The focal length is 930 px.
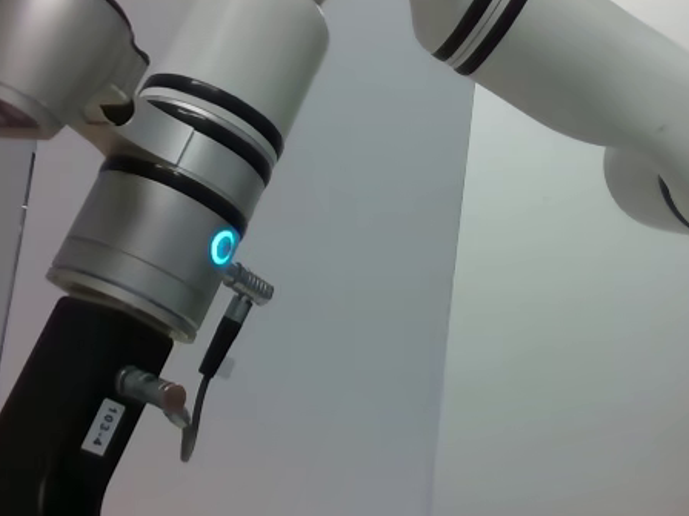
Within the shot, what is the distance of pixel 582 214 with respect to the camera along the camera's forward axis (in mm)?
2682

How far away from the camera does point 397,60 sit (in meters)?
0.859

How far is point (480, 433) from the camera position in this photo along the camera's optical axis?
2661mm

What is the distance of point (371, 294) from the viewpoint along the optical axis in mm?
836

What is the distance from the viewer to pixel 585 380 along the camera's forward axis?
265.5 centimetres

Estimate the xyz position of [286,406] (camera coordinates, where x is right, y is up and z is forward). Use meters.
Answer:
(-0.051, -0.132, 0.830)

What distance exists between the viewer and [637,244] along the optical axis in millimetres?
2669

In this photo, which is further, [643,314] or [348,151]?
[643,314]

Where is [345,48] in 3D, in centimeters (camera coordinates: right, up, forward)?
(0.1, 19.4, 86.3)

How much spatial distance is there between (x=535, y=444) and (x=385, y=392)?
1.938m

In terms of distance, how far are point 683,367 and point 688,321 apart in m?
0.130

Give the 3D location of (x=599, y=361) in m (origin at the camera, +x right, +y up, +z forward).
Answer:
(0.717, -0.293, 2.655)

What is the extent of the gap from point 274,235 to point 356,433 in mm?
191

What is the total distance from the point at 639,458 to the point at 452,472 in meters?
0.517

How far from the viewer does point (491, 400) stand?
104.95 inches

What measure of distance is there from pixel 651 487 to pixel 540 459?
0.309 metres

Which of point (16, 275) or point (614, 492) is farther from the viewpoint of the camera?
point (614, 492)

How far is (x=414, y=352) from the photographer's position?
82.7 cm

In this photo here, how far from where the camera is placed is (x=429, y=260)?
836 millimetres

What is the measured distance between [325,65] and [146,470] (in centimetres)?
40.0

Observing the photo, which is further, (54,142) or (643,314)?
(643,314)
